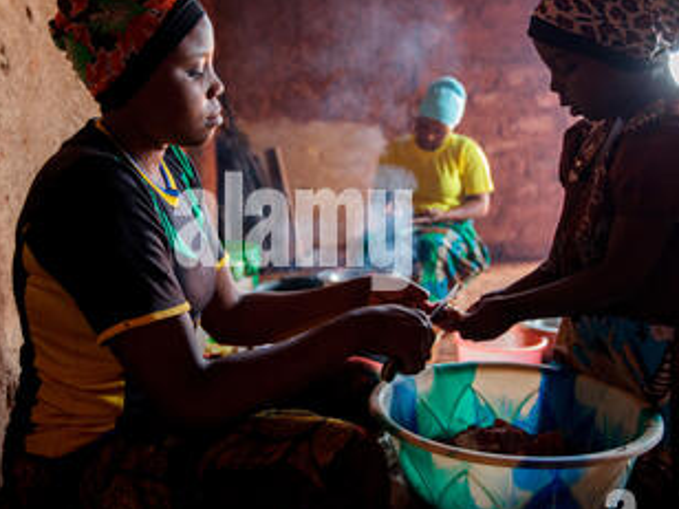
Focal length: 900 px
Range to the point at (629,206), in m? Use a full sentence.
The point at (629,206) lies at roughly 1.48 meters from the camera.
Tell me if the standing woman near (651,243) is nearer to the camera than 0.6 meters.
Nope.
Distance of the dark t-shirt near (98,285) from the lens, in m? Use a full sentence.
From the lens, the dark t-shirt near (98,285) is about 1.27 meters away.
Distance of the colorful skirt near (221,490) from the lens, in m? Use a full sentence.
Relative to the camera, the colorful skirt near (221,490) sits at a depth of 1.28 meters.
